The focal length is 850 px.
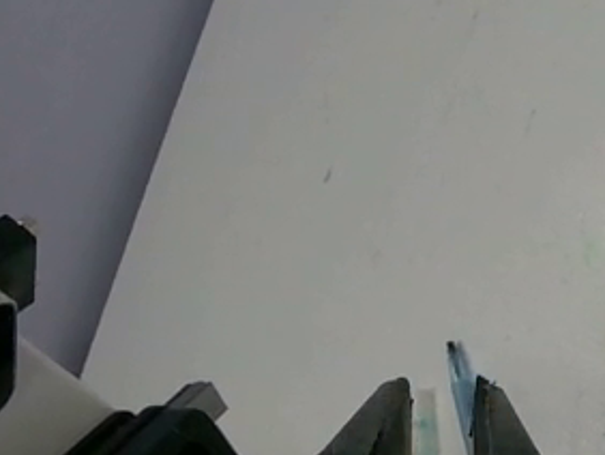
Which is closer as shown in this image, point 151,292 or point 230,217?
point 230,217

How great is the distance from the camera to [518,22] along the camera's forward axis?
0.496 m

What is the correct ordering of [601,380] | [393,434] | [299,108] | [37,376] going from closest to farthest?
[393,434], [37,376], [601,380], [299,108]

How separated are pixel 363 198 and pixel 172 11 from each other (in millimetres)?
308

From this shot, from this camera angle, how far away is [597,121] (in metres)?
0.436

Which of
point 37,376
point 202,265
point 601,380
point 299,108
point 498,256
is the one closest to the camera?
point 37,376

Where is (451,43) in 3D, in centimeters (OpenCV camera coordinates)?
(9.4, -11.5, 53.3)

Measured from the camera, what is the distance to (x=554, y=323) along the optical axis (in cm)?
42.6

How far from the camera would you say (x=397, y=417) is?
12.6cm

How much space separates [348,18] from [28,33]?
261 millimetres

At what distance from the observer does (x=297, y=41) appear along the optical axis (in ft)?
2.143

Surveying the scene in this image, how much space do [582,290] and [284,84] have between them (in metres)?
0.312

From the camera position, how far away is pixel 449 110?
1.704ft

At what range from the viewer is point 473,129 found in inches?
19.75

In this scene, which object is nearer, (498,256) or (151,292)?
(498,256)

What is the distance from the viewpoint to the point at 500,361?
1.465ft

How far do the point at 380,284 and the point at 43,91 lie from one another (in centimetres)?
35.3

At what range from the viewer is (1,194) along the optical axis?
73.5 cm

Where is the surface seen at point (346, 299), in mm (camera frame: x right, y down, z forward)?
(29, 47, 550)

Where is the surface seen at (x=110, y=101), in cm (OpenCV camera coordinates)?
(-15.6, -10.4, 76.7)

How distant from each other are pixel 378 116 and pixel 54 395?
39.8cm

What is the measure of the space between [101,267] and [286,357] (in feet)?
0.914

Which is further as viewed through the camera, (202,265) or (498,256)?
(202,265)
